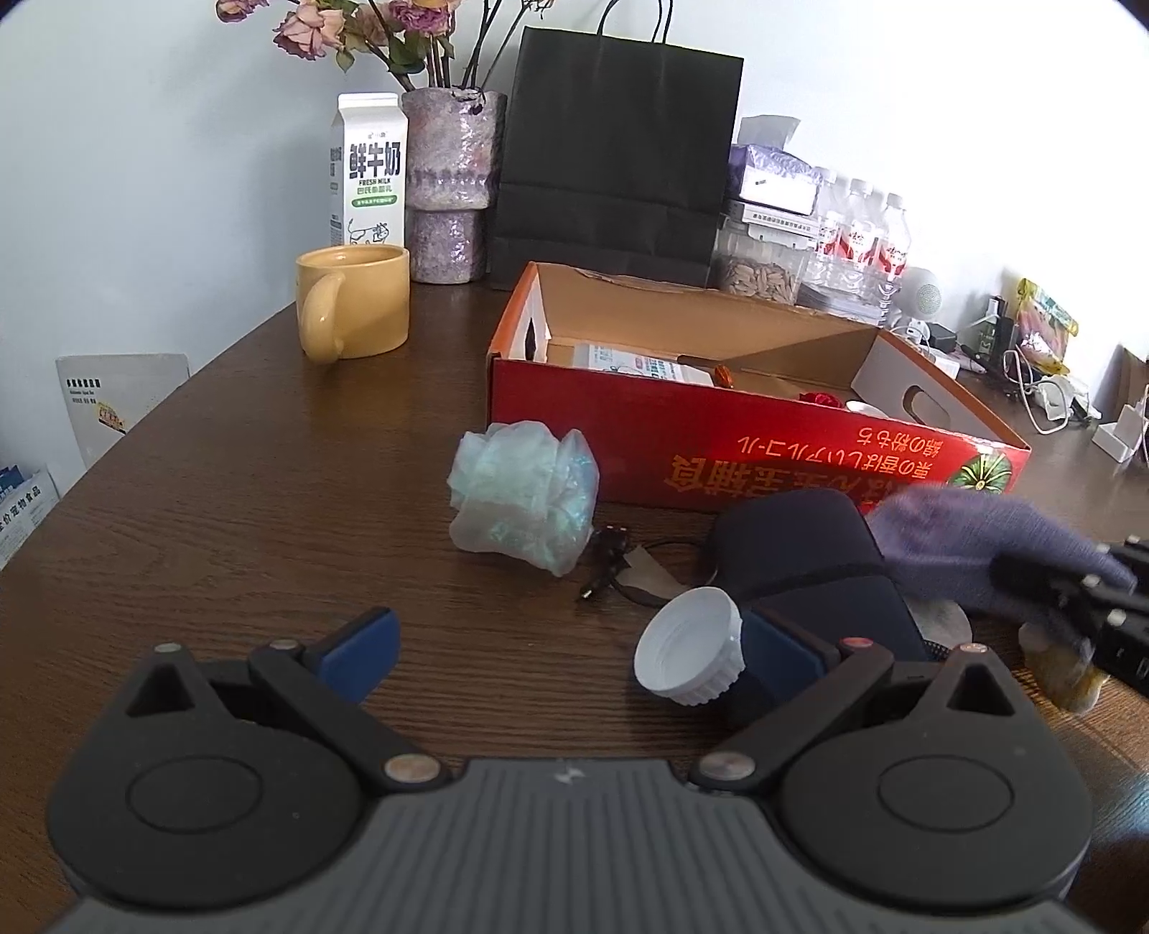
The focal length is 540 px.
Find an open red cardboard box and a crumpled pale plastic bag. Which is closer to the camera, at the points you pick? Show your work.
Open red cardboard box: at (719, 432), depth ≈ 23.8 cm
Crumpled pale plastic bag: at (525, 496), depth ≈ 19.1 cm
Depths: 19.1 < 23.8
Answer: crumpled pale plastic bag
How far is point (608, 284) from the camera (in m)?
0.42
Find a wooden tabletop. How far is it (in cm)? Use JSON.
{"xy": [252, 504], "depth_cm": 23.3}
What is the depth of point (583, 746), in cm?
15.7
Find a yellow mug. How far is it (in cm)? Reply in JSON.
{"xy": [352, 302], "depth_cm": 35.6}
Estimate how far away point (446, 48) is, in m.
0.41
